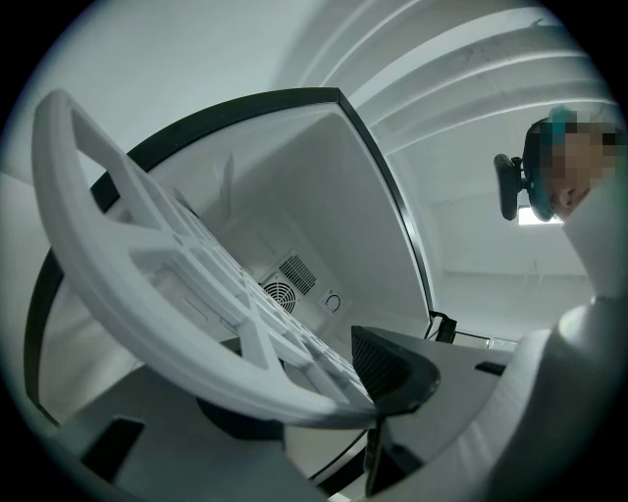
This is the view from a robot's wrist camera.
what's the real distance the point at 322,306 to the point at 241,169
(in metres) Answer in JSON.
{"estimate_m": 0.319}
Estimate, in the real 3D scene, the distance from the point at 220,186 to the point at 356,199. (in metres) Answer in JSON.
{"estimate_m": 0.140}
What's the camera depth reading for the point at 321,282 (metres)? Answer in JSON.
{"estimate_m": 0.340}
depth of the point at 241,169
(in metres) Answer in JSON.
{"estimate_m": 0.103}
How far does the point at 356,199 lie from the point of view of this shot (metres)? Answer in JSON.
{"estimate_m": 0.164}
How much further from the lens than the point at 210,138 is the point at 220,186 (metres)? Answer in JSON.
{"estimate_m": 0.047}
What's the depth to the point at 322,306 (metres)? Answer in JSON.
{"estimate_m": 0.344}
